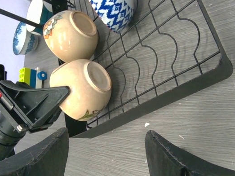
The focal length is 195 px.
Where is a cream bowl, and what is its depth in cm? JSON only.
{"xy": [86, 90], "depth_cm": 31.3}
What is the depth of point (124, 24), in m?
0.334
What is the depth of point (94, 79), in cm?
32.2
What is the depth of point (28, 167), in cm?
7.7
